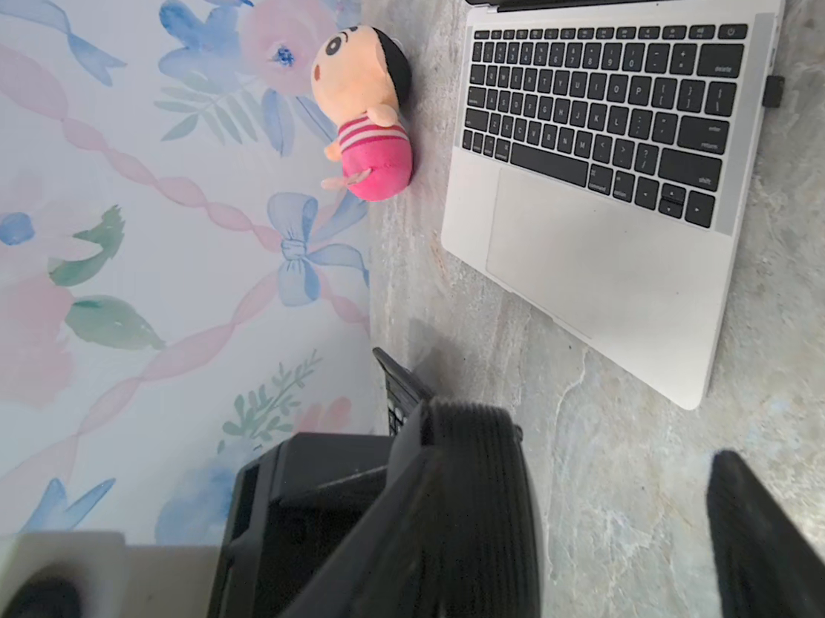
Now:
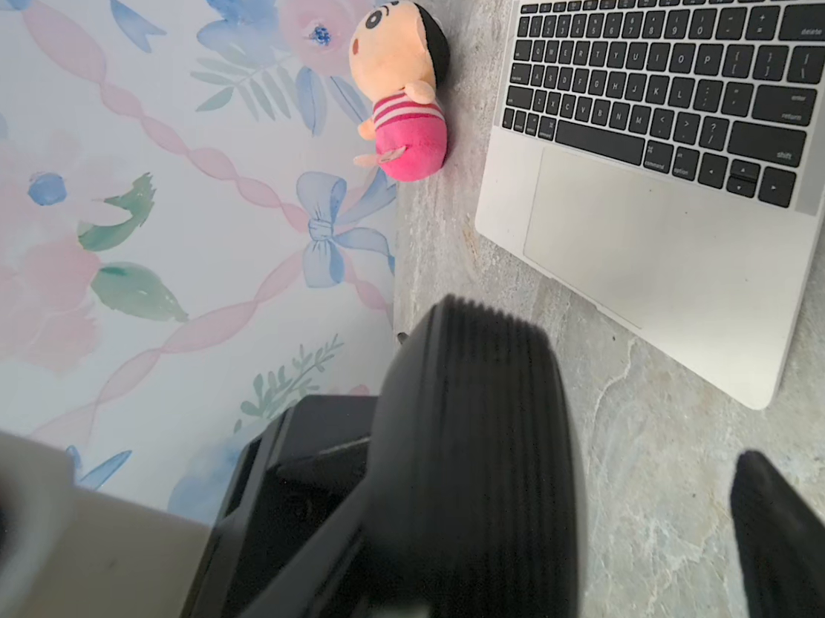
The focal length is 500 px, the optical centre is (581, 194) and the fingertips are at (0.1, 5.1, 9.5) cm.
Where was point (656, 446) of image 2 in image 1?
[610, 445]
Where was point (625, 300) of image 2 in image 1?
[578, 313]
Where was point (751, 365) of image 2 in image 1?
[684, 369]
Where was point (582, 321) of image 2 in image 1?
[542, 332]
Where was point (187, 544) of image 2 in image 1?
[204, 568]
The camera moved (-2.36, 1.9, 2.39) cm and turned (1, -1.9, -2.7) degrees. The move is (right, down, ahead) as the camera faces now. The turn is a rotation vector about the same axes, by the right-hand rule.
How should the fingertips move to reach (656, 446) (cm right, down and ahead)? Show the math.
Same point in image 1: (610, 445)
Lens distortion: small
Without the rotation = (610, 445) rotated by (-1, 1.9, 2.7) degrees = (615, 458)
Parallax in x = 615 - 656 = -41 px
Pixels from centre = 615 - 581 = 34 px
Depth = (focal length × move right - pixels from centre × move ahead) / parallax = (500 × (-2.36) - 34 × 2.39) / (-41) = (-1180 - 81.26) / (-41) = -1261.26 / (-41) = 30.8 cm
Right of the camera ≈ 4.7 cm
Down from the camera ≈ 14.5 cm
Offset = (right, down, depth) - fingertips = (4.7, 14.5, 30.8) - (0.1, 5.1, 9.5) = (4.6, 9.4, 21.3) cm
Between the fingers? no
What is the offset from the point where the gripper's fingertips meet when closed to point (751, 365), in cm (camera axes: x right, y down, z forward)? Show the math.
Same point in image 1: (684, 369)
Lens distortion: small
Without the rotation = (684, 369) rotated by (-1, 1.9, 2.7) degrees = (693, 385)
Parallax in x = 693 - 751 = -58 px
Pixels from centre = 693 - 581 = 112 px
Depth = (focal length × move right - pixels from centre × move ahead) / parallax = (500 × (-2.36) - 112 × 2.39) / (-58) = (-1180 - 267.68) / (-58) = -1447.68 / (-58) = 25.0 cm
Right of the camera ≈ 8.5 cm
Down from the camera ≈ 8.0 cm
Offset = (right, down, depth) - fingertips = (8.5, 8.0, 25.0) - (0.1, 5.1, 9.5) = (8.4, 2.9, 15.5) cm
Between the fingers? no
